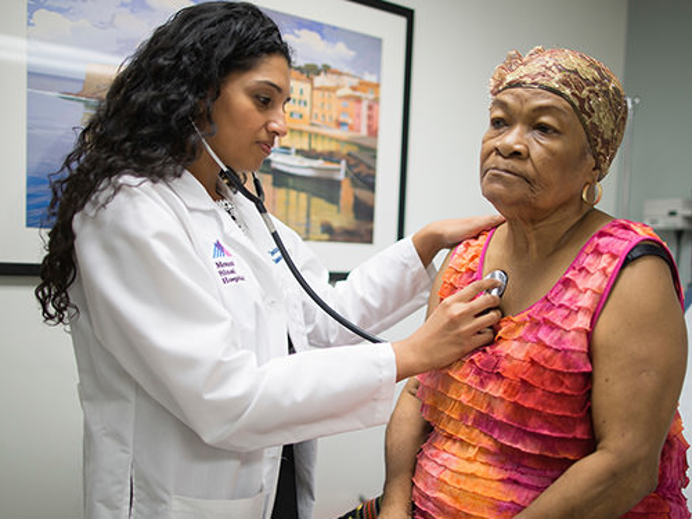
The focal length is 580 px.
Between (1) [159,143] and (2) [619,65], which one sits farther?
(2) [619,65]

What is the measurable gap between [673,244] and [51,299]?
2380 millimetres

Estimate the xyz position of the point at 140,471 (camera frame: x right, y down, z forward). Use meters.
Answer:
(-0.34, 0.35, 0.98)

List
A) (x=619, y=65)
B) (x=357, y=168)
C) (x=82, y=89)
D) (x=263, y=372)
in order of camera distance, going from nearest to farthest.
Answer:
(x=263, y=372), (x=82, y=89), (x=357, y=168), (x=619, y=65)

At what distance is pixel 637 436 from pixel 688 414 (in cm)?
99

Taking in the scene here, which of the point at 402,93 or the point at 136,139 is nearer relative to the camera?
the point at 136,139

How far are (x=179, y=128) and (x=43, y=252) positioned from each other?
2.67ft

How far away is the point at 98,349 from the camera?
100 centimetres

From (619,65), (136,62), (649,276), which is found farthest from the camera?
(619,65)

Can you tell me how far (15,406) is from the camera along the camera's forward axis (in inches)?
63.7

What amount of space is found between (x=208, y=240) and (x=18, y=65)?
92 cm

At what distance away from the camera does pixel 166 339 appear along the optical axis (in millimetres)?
882

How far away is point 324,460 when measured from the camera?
201 centimetres

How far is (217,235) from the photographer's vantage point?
1083 millimetres

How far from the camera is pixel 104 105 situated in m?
1.12

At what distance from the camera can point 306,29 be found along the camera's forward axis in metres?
1.92

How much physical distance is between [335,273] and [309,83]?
648 mm

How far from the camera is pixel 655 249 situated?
0.79 meters

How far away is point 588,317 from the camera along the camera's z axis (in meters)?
0.80

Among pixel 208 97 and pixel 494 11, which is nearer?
pixel 208 97

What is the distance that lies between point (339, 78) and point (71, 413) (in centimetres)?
132

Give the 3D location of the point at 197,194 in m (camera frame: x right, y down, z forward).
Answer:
(-0.27, -0.12, 1.08)

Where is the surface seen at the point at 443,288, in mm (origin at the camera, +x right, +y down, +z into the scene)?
(185, 55, 1079)
